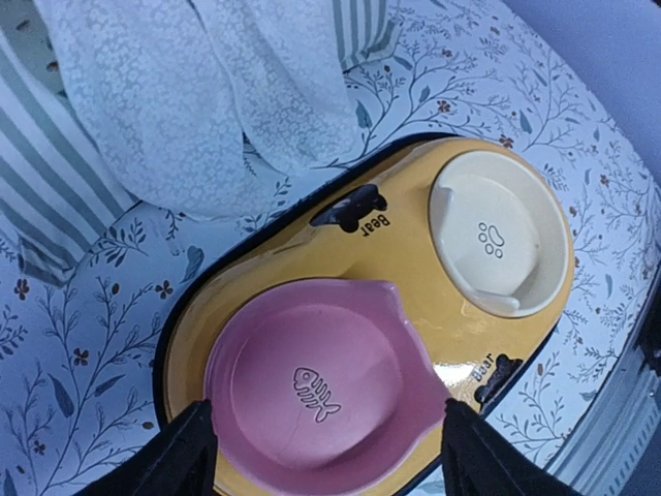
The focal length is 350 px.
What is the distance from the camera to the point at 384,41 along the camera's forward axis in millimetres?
298

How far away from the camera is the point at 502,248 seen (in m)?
0.26

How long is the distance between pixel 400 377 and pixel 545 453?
0.18 metres

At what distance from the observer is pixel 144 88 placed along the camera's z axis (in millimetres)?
173

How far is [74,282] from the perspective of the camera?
216 millimetres

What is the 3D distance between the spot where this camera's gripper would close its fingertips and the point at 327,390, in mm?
116

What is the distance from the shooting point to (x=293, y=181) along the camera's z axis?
10.52 inches

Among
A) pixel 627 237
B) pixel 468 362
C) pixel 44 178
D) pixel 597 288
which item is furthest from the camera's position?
pixel 627 237

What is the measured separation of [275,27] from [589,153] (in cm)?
39.3

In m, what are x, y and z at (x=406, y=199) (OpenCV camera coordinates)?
(0.052, -0.028, 0.225)

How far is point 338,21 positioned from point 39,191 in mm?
242

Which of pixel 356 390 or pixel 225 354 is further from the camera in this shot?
pixel 356 390

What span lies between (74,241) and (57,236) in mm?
17

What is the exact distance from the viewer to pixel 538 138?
0.33m

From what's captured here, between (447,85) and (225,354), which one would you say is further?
(447,85)

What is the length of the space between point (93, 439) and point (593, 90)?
718 mm

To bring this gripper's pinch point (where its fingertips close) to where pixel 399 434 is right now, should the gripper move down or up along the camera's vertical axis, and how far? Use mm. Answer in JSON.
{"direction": "down", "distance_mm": 62}

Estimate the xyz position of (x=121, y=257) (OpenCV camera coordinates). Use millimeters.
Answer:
(-151, 11, 228)

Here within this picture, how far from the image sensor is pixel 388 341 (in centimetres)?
20.5

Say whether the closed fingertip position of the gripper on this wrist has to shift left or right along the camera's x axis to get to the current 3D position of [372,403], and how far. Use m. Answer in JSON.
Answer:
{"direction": "right", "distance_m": 0.028}

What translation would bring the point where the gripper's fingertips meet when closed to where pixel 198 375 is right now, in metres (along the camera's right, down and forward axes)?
(-0.071, 0.021, 0.082)

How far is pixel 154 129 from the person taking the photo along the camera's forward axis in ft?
0.62

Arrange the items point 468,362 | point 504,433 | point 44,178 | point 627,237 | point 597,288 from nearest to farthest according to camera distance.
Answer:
point 44,178, point 468,362, point 504,433, point 597,288, point 627,237

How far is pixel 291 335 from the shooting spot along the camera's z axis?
0.21m

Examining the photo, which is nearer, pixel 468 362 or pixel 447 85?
pixel 468 362

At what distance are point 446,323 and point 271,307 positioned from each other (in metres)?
0.11

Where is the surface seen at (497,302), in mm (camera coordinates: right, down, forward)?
(112, 39, 212)
